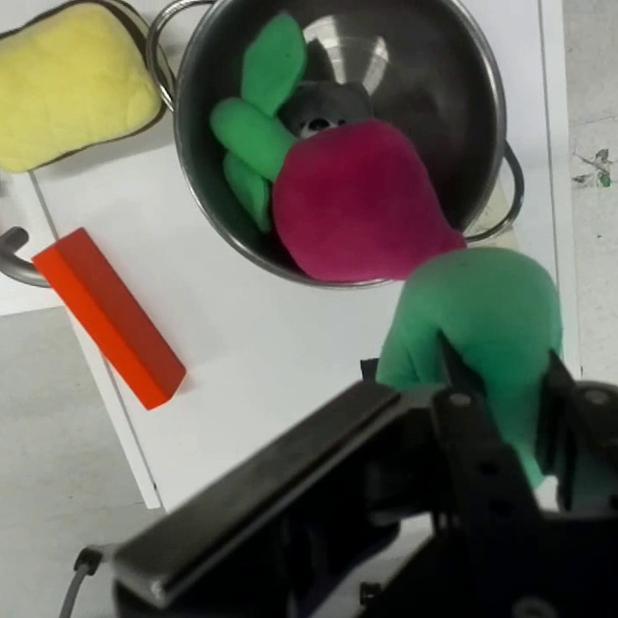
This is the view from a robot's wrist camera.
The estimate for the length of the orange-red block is 8.9 centimetres.
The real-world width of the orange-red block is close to 2.8 centimetres.
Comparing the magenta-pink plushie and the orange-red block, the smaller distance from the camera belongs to the magenta-pink plushie.
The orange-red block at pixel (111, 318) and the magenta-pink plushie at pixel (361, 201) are 14.8 centimetres apart.
